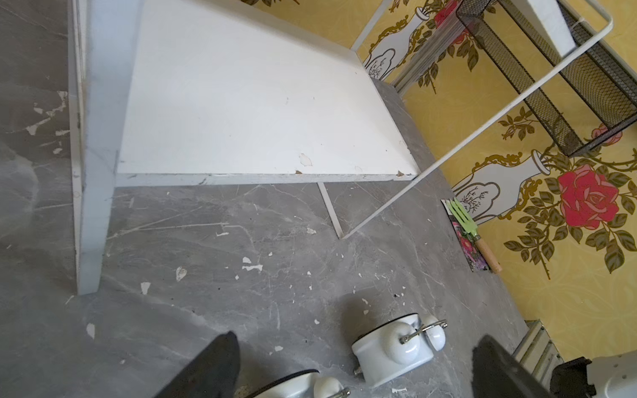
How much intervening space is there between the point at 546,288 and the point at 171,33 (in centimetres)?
83.2

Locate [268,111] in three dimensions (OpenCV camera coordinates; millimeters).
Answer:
(-38, -66, 229)

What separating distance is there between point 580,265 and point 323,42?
702 millimetres

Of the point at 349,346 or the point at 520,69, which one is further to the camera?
the point at 520,69

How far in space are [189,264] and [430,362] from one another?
0.347 m

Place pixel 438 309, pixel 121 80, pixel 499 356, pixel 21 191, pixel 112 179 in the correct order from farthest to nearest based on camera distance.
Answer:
pixel 438 309 > pixel 21 191 > pixel 112 179 > pixel 121 80 > pixel 499 356

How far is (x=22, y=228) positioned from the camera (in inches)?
10.03

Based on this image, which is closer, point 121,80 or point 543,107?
point 121,80

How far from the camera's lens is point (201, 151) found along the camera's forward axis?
179mm

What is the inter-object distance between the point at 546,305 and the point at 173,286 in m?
0.778

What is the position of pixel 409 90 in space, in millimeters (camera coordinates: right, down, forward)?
(302, -335, 896)

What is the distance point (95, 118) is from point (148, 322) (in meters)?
0.207

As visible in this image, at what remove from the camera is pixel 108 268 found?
0.884ft

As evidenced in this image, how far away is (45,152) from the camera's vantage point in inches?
11.39

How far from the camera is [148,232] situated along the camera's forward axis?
0.299m

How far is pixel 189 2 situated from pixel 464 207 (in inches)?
30.11

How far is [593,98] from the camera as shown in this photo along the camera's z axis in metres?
0.464

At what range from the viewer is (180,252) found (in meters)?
0.306

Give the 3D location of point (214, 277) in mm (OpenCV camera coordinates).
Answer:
(-105, 76, 310)

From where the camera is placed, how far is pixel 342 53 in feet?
1.195

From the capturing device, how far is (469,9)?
0.702 metres

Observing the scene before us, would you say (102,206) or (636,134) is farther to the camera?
(636,134)

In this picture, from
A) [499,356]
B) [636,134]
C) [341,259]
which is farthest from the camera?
[636,134]
